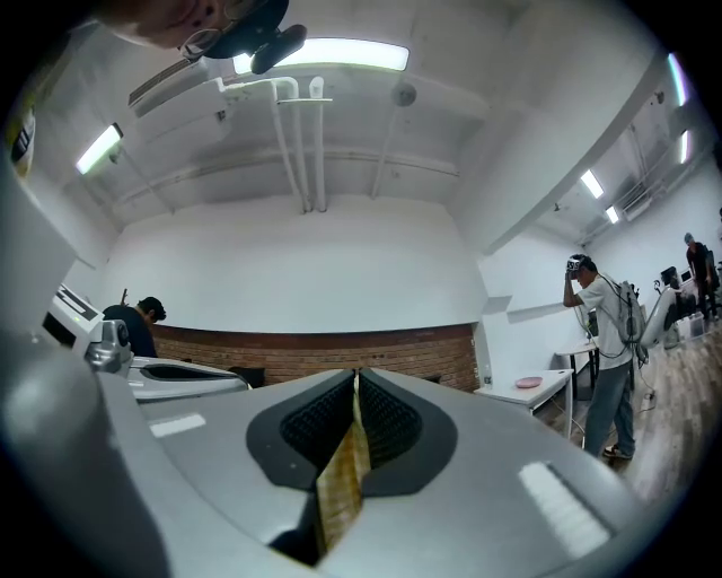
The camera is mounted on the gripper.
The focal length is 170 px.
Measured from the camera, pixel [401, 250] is 1.78 m away.
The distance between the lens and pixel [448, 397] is 0.07 m.
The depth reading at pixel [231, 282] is 1.44 m.
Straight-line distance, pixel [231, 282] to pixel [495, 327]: 2.76 m.
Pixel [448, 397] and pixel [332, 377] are 0.07 m apart.
